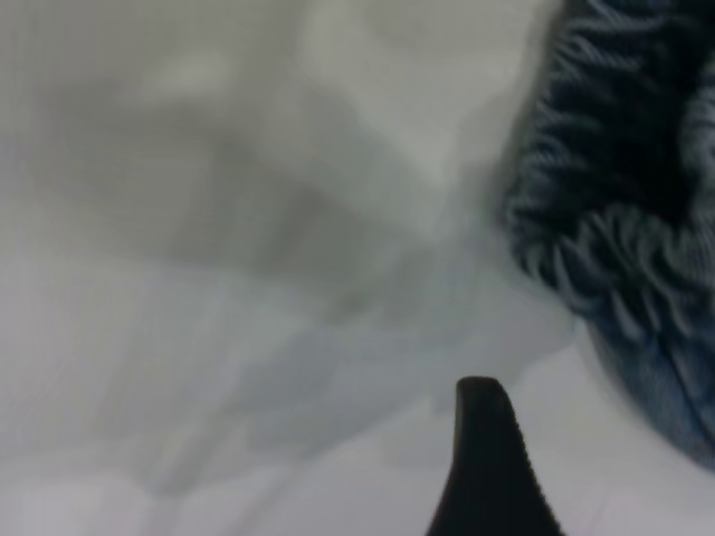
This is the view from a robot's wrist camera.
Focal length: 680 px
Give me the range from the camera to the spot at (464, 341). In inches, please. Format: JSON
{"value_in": 6.4}
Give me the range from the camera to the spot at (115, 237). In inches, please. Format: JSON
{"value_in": 4.6}
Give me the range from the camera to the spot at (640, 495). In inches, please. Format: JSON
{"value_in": 8.9}
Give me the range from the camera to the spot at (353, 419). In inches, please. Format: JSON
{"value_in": 6.2}
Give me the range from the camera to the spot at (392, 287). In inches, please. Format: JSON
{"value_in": 5.8}
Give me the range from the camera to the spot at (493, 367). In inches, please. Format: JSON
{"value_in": 6.7}
